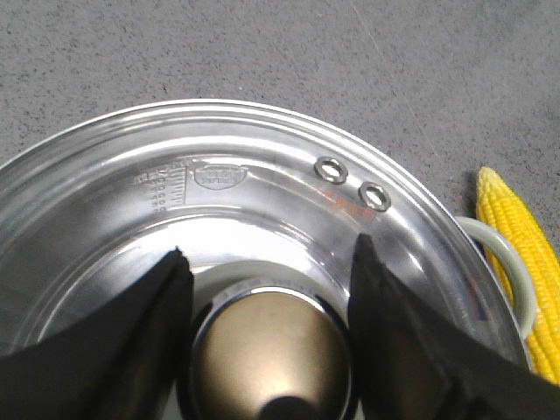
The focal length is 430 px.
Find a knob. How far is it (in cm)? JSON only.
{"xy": [271, 351], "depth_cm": 9.7}
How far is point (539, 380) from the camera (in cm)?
6.9
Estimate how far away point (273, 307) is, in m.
0.102
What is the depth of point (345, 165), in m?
0.214
